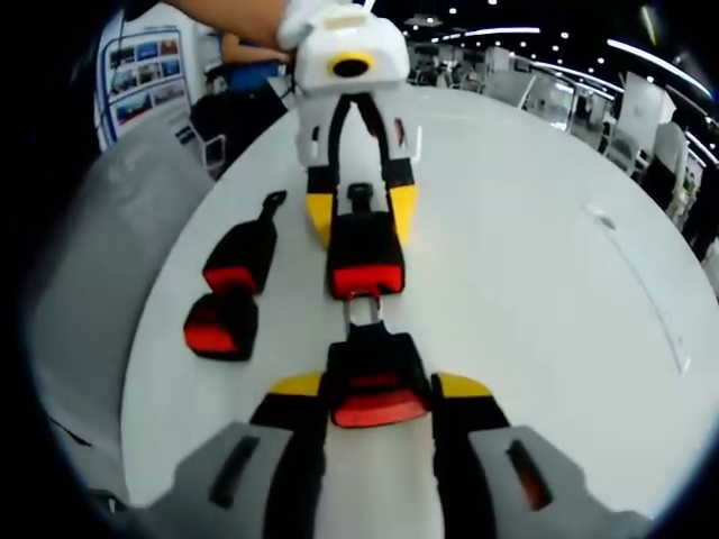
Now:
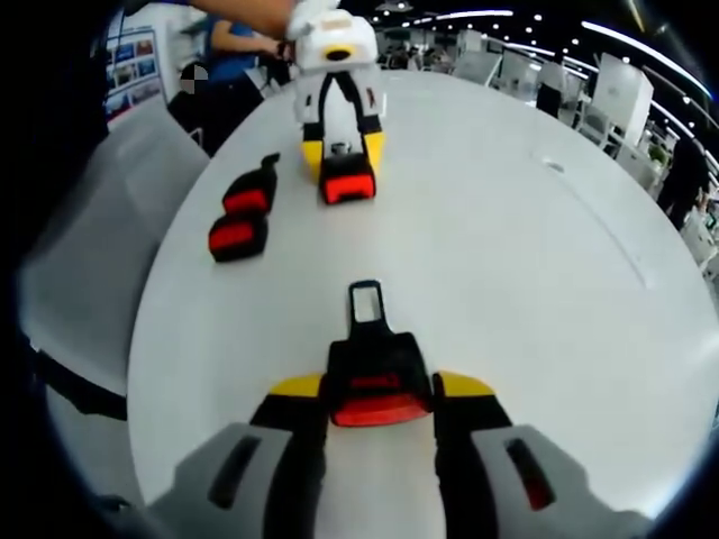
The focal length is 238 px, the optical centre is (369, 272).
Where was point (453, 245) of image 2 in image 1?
[497, 371]
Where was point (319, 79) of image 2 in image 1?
[330, 103]
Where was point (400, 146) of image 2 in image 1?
[437, 194]
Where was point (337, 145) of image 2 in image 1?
[359, 186]
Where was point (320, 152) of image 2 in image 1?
[330, 209]
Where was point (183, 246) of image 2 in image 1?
[168, 309]
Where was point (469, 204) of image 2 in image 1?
[521, 299]
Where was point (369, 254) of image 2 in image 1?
hidden
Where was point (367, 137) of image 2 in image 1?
[394, 192]
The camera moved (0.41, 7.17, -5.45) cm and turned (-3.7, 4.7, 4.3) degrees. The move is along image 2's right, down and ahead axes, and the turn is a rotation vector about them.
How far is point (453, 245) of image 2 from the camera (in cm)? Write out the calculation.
Same point in image 1: (497, 371)
Lens distortion: too large to triangulate
Estimated depth ≈ 19.0 cm
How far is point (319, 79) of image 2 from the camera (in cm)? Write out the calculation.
Same point in image 1: (330, 103)
Lens distortion: too large to triangulate
Estimated depth ≈ 18.5 cm
